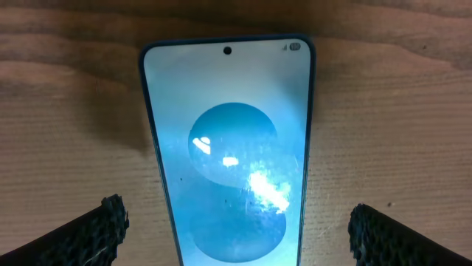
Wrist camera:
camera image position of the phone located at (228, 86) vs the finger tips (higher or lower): Higher
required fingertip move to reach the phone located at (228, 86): Left by 0.3 cm, up by 4.4 cm and forward by 3.3 cm
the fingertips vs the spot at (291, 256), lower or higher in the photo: Higher
